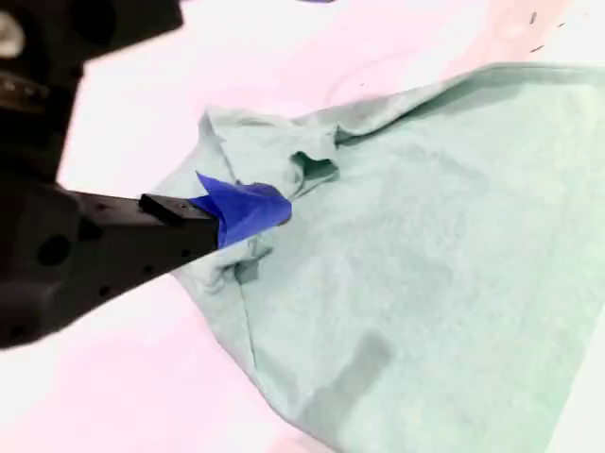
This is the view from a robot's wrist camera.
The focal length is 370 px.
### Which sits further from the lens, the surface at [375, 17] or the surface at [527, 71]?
The surface at [375, 17], I'd say.

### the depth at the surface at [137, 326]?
About 20.9 centimetres.

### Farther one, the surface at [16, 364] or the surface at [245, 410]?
The surface at [16, 364] is deeper.

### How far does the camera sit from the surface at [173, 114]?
The surface at [173, 114] sits about 28.0 centimetres away.

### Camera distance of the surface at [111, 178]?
That's 28.2 centimetres.

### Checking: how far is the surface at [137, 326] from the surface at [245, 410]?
Estimated: 8.8 centimetres.

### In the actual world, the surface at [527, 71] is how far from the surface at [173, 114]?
Close to 23.1 centimetres.

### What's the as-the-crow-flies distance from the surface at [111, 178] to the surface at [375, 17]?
About 21.7 centimetres.

